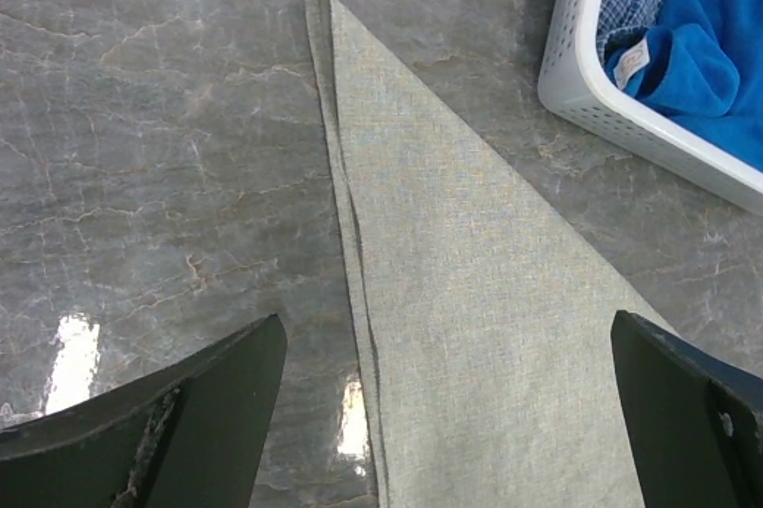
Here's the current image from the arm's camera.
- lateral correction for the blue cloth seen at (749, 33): right
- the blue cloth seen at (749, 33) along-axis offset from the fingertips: 13 inches
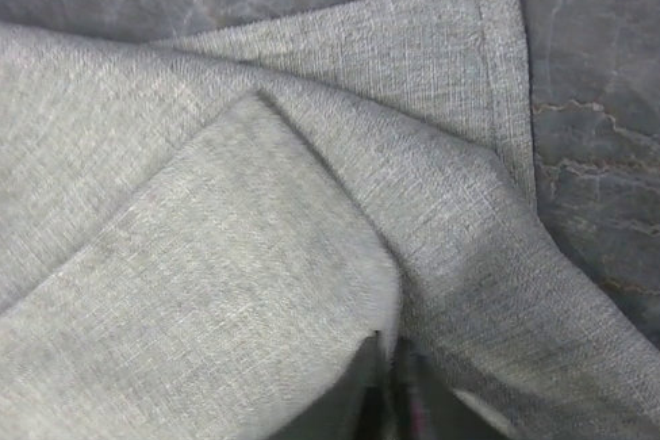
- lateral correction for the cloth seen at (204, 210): left
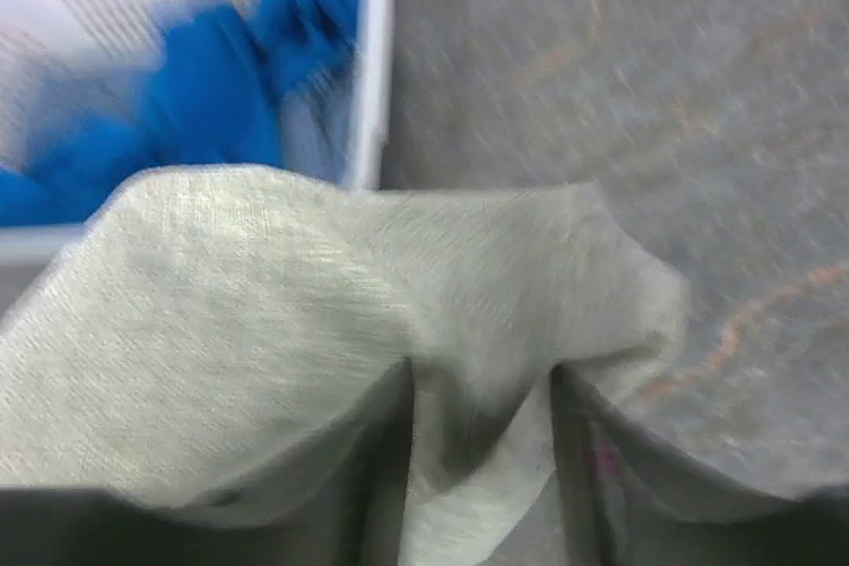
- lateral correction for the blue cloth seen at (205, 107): left
